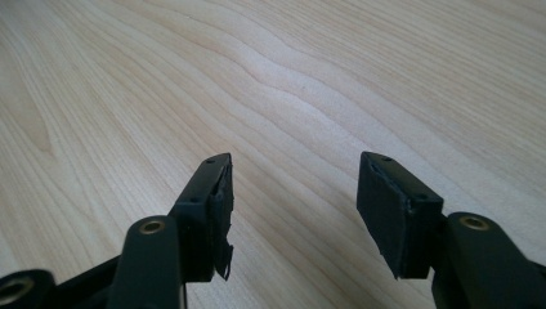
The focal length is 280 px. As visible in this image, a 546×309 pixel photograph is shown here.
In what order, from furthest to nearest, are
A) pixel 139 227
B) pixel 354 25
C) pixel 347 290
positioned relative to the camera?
pixel 354 25, pixel 347 290, pixel 139 227

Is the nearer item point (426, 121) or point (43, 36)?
point (426, 121)

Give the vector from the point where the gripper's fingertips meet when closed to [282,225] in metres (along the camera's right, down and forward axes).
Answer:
(-0.004, 0.024, 0.008)

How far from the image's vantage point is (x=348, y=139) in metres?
0.130

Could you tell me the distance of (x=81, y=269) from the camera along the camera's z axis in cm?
12.5

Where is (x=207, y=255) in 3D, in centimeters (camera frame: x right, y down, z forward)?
(-1.6, 2.5, 6.9)

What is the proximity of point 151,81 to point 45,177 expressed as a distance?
75 millimetres

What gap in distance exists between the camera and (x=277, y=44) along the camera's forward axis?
0.513 feet

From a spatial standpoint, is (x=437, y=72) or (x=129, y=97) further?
(x=129, y=97)

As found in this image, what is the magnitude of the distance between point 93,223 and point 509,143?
0.627 feet

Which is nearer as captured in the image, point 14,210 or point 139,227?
point 139,227

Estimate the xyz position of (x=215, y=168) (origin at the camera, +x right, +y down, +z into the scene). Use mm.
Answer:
(-18, 4, 87)

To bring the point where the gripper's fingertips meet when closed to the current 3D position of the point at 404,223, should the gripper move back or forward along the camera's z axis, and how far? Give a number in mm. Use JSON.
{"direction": "back", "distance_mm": 44}

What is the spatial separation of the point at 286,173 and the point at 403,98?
0.067 meters

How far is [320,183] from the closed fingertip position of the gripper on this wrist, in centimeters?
1.8

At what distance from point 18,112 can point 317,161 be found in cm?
17.9

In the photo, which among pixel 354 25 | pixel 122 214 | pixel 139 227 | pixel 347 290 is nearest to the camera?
pixel 139 227

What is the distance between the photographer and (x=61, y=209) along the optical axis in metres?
0.138

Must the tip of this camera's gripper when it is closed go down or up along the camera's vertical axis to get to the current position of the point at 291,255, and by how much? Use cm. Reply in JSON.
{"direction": "down", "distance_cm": 3.5}

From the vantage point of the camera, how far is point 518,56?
5.22 inches

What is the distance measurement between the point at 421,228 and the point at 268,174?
0.073 meters

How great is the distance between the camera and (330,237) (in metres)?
0.115

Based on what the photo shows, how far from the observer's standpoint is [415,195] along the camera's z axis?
68 mm

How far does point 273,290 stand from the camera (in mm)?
111

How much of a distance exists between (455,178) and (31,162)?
211 mm

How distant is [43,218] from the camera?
13.8 centimetres

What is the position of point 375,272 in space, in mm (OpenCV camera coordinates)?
(40, 46, 108)
